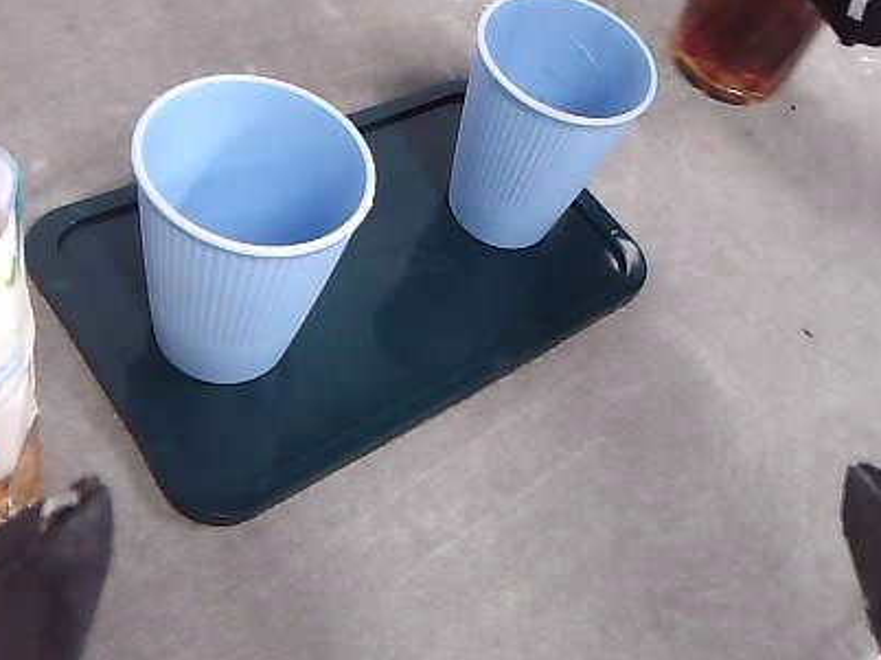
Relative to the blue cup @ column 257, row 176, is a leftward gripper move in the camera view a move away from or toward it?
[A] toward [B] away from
[A] toward

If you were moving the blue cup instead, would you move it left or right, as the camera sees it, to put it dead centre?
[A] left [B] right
[B] right

